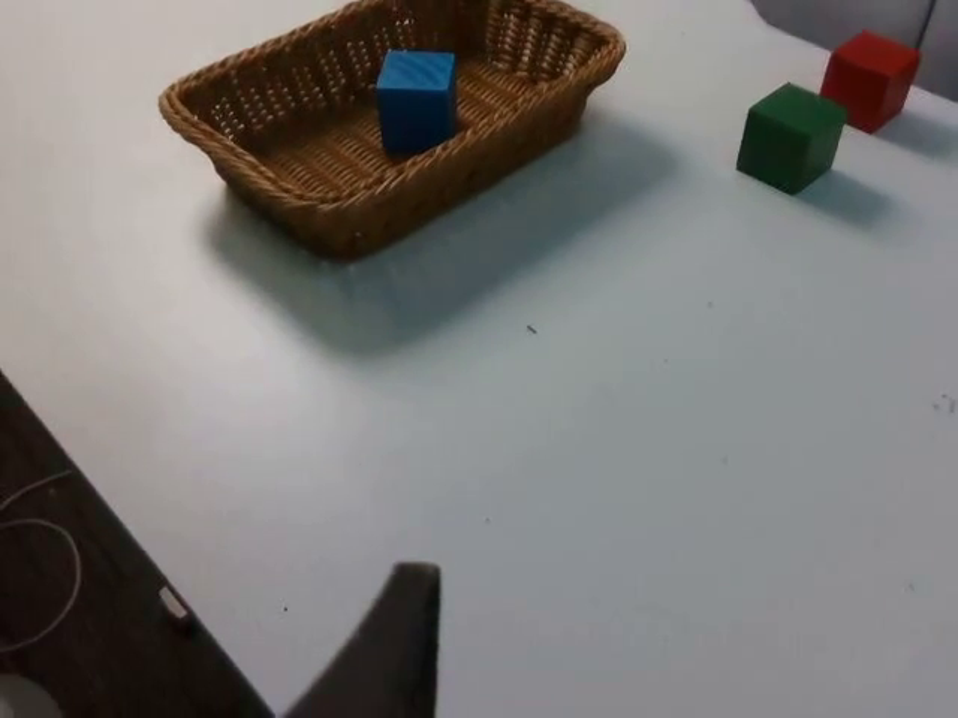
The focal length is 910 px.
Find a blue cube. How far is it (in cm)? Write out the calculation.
Position in the image: (418, 100)
Edge pixels: (377, 102), (455, 102)
Size in pixels = 455 - 377 = 78 px
True size ~ 5.3 cm
Depth = focal length * true size / size in pixels = 910 * 5.3 / 78 = 61.8 cm
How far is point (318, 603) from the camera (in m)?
0.430
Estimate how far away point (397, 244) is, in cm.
61.1
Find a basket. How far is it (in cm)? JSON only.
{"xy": [345, 226], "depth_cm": 55.5}
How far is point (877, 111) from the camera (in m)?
0.682
